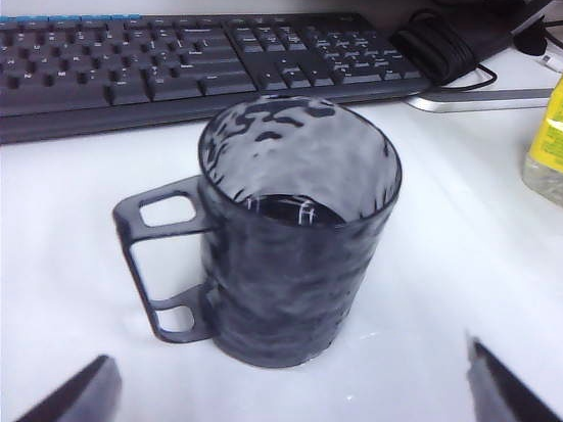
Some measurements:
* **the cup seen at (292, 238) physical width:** 0.080 metres.
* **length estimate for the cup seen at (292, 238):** 0.118 metres.
